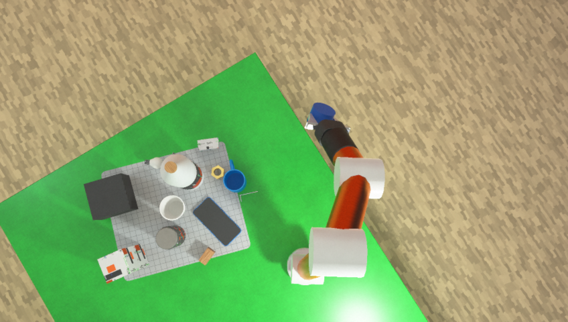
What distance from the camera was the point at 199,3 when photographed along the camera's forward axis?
85.65 inches

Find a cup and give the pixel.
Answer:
(172, 207)

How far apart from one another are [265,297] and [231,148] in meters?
0.493

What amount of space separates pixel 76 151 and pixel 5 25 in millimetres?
707

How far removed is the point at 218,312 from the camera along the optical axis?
1.410 metres

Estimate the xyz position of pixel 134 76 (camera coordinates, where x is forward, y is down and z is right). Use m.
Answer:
(2.120, -0.403, -0.709)

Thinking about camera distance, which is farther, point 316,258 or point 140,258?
point 140,258

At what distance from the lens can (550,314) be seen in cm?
207.2

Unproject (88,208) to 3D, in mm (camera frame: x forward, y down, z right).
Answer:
(1431, 152, -629)

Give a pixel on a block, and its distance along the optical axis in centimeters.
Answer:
(207, 255), 139.5 centimeters

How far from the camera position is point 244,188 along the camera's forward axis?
1.440 metres

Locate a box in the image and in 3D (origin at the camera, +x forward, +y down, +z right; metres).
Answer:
(208, 144), at (1.446, -0.053, -0.245)

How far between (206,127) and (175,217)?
0.310m

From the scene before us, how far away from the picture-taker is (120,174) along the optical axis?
1361mm

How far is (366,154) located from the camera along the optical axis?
212.3 cm

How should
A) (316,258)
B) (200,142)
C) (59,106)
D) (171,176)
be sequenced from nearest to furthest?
1. (316,258)
2. (171,176)
3. (200,142)
4. (59,106)

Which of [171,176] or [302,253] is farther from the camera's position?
[302,253]

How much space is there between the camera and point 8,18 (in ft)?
6.977

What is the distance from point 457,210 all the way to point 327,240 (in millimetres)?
1527

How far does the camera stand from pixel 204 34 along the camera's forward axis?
2.158 metres
